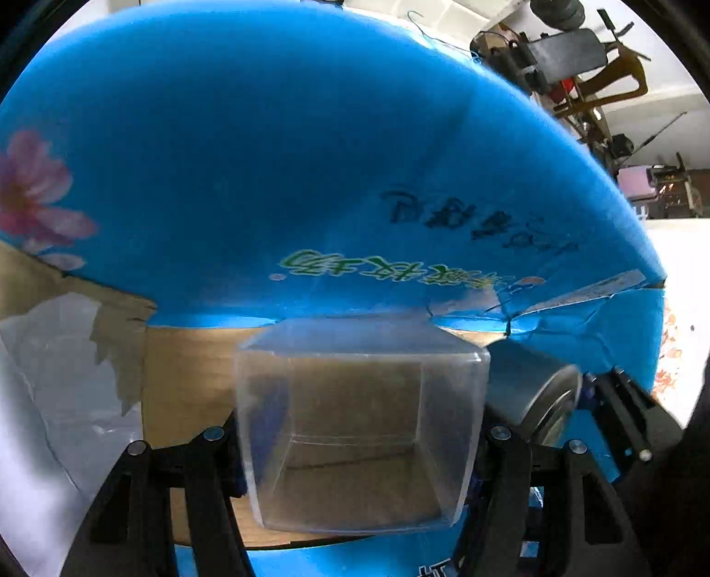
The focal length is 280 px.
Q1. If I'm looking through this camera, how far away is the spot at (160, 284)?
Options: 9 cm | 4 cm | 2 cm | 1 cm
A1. 9 cm

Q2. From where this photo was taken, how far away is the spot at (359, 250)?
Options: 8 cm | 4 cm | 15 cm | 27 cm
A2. 8 cm

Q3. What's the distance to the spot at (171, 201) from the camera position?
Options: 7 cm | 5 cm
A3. 5 cm

